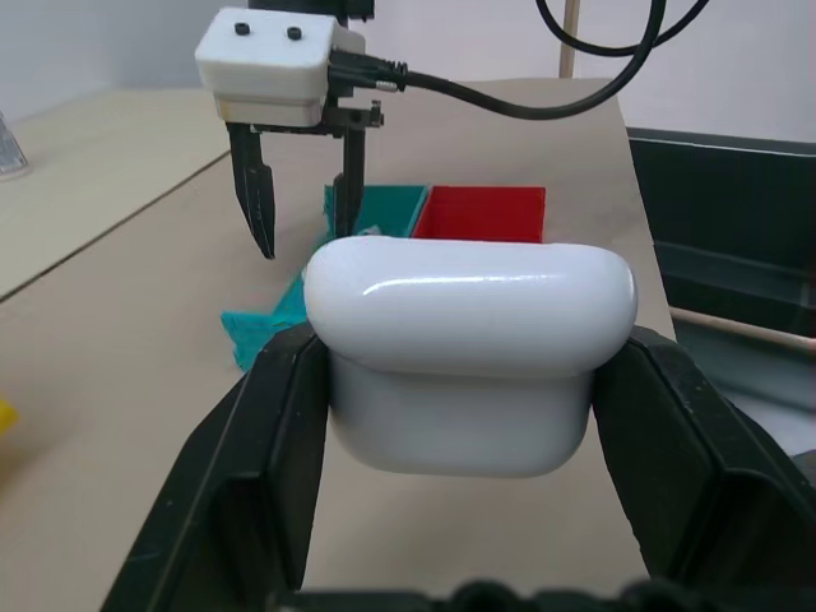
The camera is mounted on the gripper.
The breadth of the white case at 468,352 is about 4 cm.
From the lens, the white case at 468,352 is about 7 cm away.
